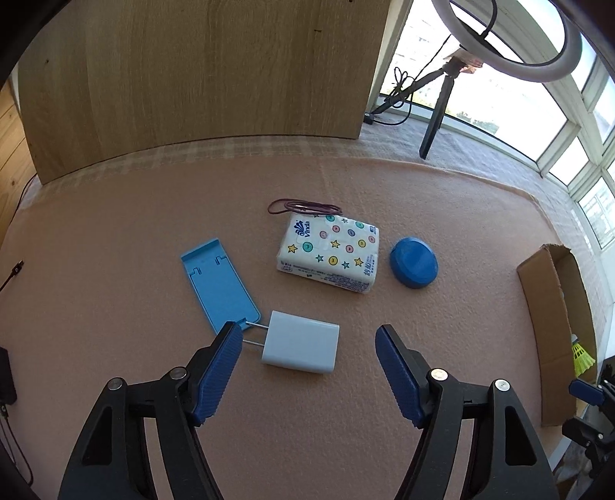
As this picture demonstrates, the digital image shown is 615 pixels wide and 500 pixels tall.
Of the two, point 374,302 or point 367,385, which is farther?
point 374,302

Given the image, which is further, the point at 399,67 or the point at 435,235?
the point at 399,67

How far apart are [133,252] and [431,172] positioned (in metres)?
0.39

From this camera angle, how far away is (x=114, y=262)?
0.543ft

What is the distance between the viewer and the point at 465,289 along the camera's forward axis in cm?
21.4

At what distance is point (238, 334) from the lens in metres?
0.11

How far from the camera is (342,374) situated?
0.521 ft

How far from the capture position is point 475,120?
1.463 feet

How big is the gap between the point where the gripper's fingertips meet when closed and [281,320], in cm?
2.5

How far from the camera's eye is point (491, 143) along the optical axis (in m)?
0.47

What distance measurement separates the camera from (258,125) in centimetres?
26.4

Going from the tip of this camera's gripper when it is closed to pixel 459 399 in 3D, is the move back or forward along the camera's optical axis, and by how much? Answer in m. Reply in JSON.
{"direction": "back", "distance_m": 0.074}

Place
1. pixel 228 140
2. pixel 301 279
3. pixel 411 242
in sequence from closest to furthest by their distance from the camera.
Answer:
pixel 301 279, pixel 411 242, pixel 228 140

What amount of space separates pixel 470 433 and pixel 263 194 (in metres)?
0.32

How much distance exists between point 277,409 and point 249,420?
2.2 centimetres

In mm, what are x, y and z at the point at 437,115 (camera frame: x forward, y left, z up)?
(284, -205, 234)

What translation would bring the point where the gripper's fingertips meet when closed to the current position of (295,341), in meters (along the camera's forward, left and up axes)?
(0.013, 0.008, -0.015)

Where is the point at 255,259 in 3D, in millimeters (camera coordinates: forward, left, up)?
(192, 44, 3)

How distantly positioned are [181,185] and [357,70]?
25.5cm

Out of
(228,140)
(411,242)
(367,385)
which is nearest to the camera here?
(367,385)

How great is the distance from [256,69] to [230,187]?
0.493ft

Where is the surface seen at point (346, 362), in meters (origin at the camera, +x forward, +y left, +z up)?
(0.164, -0.028, -0.074)

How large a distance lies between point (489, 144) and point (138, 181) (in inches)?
31.64

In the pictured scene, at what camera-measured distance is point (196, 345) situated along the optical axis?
15.1 cm

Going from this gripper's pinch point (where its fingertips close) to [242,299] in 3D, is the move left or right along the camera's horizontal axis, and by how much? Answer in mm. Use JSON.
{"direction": "left", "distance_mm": 49}

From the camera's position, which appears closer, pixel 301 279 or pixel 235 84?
pixel 301 279

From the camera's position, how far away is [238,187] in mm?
227
